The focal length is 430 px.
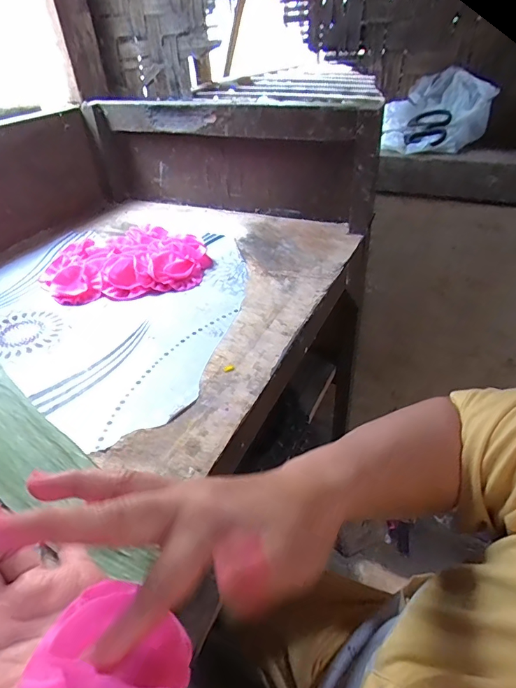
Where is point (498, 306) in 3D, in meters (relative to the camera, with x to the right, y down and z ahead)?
(0.413, -0.064, 0.742)

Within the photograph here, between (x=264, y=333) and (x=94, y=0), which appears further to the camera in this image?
(x=94, y=0)

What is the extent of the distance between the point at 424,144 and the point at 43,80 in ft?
2.62

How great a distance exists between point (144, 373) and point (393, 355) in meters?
0.61

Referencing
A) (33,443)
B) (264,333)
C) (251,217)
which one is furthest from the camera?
(251,217)

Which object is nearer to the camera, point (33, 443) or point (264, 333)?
point (33, 443)

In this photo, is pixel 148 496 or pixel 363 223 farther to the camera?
pixel 363 223

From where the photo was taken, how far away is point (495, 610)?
0.798 feet

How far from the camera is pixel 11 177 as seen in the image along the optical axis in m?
0.76

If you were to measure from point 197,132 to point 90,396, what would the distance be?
0.53m

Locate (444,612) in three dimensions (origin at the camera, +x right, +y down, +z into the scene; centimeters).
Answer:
(12.1, 17.4, 28.0)

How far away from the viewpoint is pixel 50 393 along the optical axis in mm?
435

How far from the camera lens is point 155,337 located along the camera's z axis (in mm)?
499

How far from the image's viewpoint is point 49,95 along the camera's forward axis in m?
0.93

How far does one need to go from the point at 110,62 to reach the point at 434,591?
107.9 centimetres

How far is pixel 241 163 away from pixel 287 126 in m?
0.12

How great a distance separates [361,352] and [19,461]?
0.73 meters

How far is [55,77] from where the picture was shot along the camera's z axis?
0.91 meters

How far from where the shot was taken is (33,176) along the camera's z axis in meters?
0.78

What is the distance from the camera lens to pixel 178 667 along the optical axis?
0.620ft

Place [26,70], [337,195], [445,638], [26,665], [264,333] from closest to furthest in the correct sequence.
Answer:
[26,665]
[445,638]
[264,333]
[337,195]
[26,70]

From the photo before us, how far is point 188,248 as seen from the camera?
626mm

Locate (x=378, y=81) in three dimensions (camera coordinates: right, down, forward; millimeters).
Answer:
(208, -454, 746)
